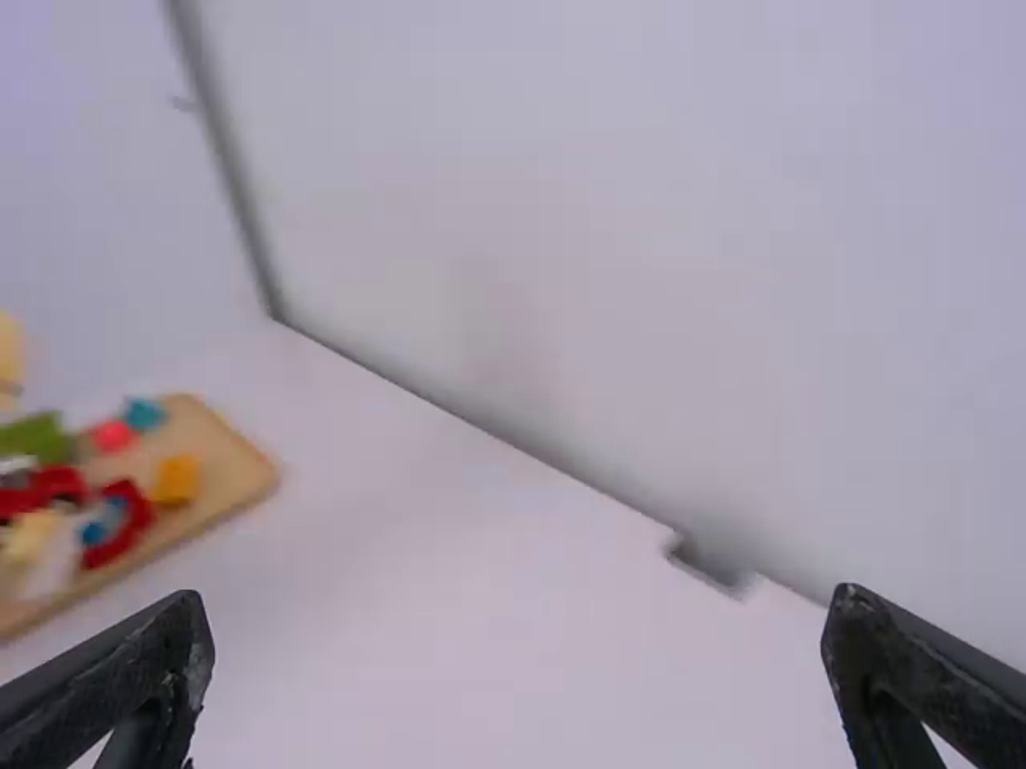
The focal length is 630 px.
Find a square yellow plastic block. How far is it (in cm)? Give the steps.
Position in the image: (177, 487)
Edges: (157, 479), (197, 479)
Span in the image = 197 - 157 = 40 px
Real span ≈ 3.7 cm
Distance = focal length * real span / span in the image = 630 * 3.7 / 40 = 58.3 cm
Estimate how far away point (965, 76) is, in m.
0.271
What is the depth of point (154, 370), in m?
0.787
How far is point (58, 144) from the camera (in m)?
0.715
